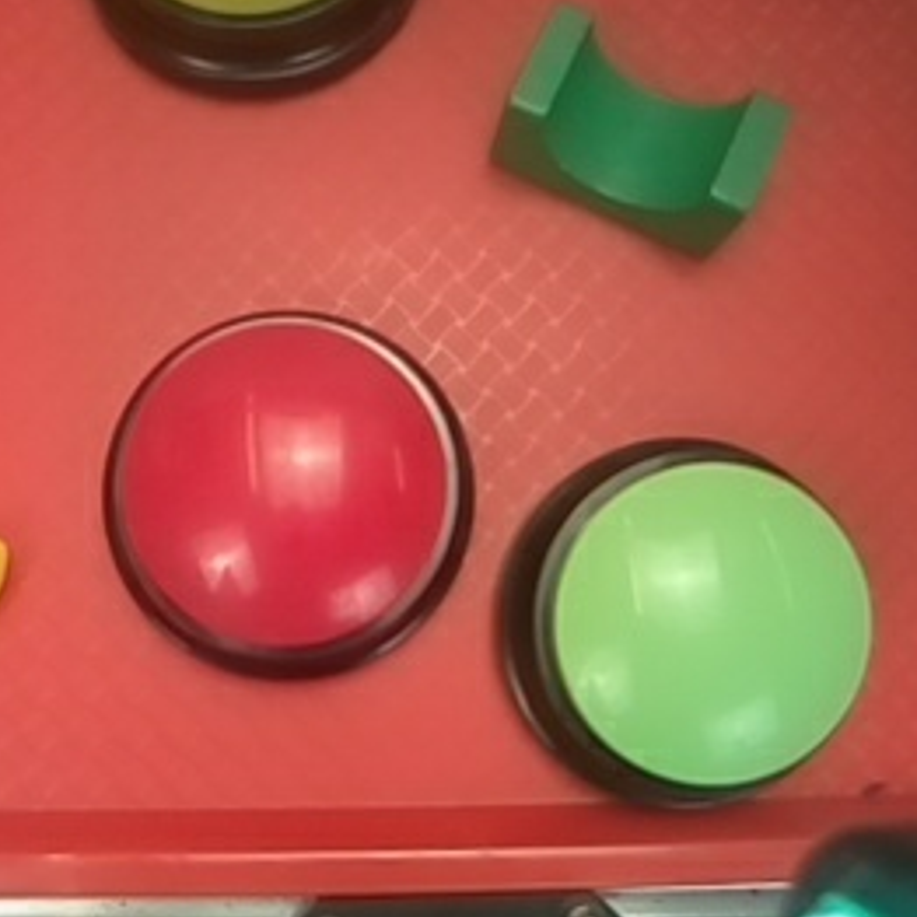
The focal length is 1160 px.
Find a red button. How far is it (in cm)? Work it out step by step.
Pixel: (285, 460)
Edges: (110, 493), (467, 493)
Size in the image = 467 − 110 = 357 px
Real size ≈ 7.8 cm
Distance = focal length × real size ÷ size in the image = 1160 × 7.8 ÷ 357 = 25.3 cm
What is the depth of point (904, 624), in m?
0.286
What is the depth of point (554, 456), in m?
0.283
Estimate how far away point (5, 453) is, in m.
0.280
